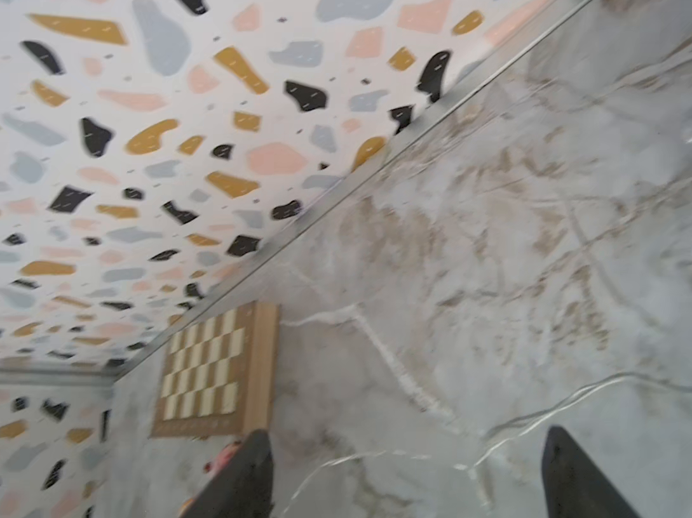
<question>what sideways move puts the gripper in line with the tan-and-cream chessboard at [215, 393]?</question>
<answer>left: 0.206 m</answer>
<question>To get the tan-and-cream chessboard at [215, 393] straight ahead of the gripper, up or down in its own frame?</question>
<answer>down</answer>
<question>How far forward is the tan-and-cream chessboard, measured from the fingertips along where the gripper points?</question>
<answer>approx. 0.258 m</answer>
